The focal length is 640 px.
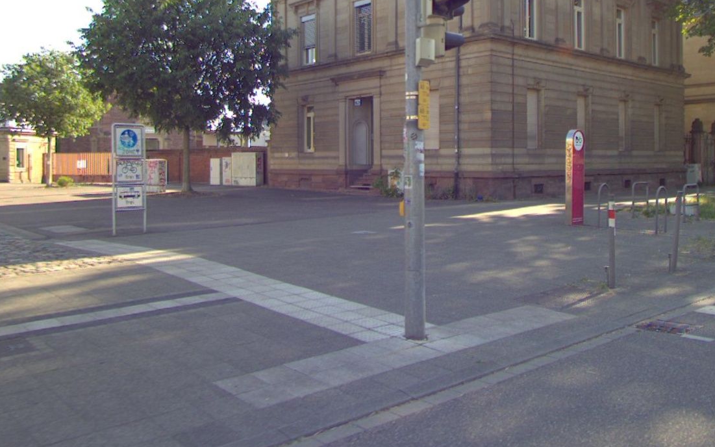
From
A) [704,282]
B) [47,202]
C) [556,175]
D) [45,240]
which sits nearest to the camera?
[704,282]

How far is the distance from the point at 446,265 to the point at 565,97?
17.5 meters

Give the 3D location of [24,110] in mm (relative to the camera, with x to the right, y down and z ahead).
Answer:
(-16343, -5310, 30572)

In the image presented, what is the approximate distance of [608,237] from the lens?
12147 mm

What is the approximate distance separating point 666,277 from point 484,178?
1339 centimetres

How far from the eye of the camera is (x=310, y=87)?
28.3 metres

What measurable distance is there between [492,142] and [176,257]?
14545mm

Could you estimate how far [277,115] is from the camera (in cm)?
3033

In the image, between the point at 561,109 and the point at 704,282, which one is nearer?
the point at 704,282

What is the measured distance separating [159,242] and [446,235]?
17.0 ft

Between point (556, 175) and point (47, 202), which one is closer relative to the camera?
point (47, 202)

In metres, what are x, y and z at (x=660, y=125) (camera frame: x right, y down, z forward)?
(14.18, -4.48, 30.65)

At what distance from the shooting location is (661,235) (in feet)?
40.8

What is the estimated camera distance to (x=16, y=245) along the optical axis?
11.3m

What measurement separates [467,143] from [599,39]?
8509 mm

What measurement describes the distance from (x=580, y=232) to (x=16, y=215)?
14.9 metres

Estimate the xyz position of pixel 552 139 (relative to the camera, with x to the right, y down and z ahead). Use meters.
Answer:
(7.15, -3.00, 23.82)

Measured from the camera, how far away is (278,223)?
1457 centimetres

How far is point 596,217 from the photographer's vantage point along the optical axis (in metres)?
15.4

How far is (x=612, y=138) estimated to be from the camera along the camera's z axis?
88.6 ft

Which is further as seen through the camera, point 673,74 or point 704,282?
point 673,74

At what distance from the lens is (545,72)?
23.3 metres

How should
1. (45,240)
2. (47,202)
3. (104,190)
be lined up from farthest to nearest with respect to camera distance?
1. (104,190)
2. (47,202)
3. (45,240)
